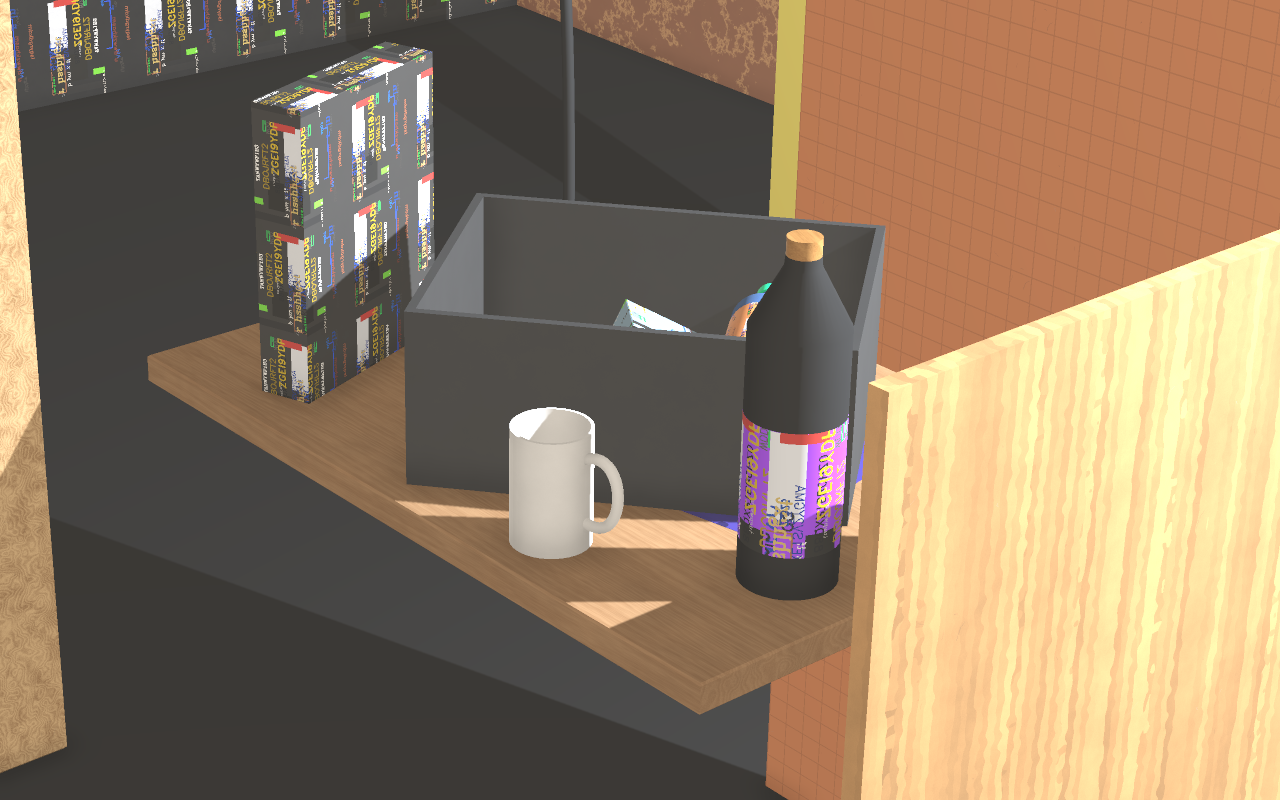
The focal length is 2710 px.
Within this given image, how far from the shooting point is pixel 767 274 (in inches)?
103.28

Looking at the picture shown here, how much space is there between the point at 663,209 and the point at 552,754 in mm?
1271

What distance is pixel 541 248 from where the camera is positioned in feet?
8.694

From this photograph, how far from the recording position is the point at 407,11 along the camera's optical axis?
21.729 ft

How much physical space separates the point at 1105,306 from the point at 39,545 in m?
1.900

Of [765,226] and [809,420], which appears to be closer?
[809,420]

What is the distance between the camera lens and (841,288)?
2.617 meters

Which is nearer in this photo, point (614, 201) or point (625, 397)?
point (625, 397)

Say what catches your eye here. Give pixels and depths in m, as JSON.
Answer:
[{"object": "bottle", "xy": [794, 430], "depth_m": 2.205}, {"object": "box", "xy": [342, 216], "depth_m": 2.572}]

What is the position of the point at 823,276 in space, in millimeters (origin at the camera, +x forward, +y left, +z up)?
(2184, -148, 100)

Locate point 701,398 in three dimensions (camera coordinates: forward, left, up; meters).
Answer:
(2.366, -0.054, 0.001)

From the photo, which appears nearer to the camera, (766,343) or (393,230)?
(766,343)

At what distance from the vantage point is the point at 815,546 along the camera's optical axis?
225.5 cm

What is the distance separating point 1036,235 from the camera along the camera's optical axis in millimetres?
2994

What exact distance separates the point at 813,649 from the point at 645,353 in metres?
0.309

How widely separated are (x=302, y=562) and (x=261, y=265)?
1.653m

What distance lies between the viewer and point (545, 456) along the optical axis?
7.502 feet

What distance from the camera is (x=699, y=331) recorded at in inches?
104.72
